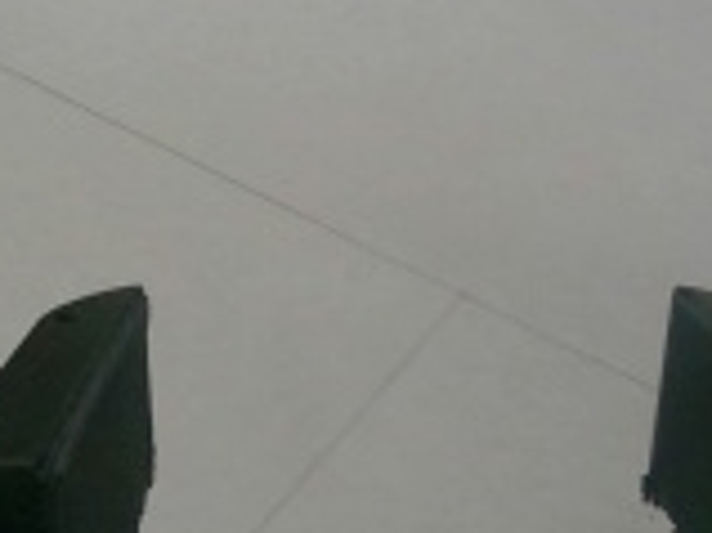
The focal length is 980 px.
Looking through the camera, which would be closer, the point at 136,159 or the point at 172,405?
the point at 172,405

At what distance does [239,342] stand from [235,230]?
31 mm

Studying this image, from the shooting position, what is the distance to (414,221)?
0.687 ft

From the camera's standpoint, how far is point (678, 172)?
21.0 centimetres

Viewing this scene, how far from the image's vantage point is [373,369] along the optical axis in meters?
0.19

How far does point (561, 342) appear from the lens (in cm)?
18.4

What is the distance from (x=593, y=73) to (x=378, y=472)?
0.12 metres

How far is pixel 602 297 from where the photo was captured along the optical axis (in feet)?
0.63

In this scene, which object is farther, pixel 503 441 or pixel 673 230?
pixel 673 230

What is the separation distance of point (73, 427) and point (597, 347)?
5.03 inches

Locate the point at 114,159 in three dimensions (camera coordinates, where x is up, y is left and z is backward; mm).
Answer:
(26, 58, -233)

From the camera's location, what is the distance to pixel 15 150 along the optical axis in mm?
240

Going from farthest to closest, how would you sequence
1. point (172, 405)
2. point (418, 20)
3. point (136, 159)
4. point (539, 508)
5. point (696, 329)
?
1. point (418, 20)
2. point (136, 159)
3. point (172, 405)
4. point (539, 508)
5. point (696, 329)

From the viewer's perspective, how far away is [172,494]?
0.17m

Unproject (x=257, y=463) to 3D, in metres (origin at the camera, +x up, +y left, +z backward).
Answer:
(-0.036, 0.018, -0.175)

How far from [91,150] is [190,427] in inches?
3.45

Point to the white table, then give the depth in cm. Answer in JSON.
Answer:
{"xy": [620, 47], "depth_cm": 23.9}

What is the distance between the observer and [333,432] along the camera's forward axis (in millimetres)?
177
